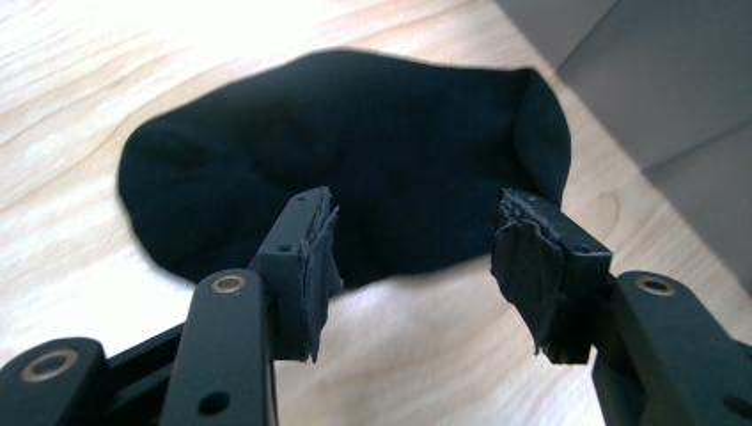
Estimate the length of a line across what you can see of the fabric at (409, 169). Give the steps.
True span ≈ 17.4 cm
Opposite edges: (121, 169), (566, 169)
Span in the image = 566 - 121 = 445 px
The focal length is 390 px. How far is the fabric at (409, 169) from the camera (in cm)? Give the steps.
Distance from the camera = focal length × true span / span in the image = 390 × 17.4 / 445 = 15.2 cm
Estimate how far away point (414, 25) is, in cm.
17.6
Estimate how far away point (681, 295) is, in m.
0.066
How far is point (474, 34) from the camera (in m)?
0.179
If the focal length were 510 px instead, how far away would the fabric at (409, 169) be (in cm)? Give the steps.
Distance from the camera = focal length × true span / span in the image = 510 × 17.4 / 445 = 19.9 cm
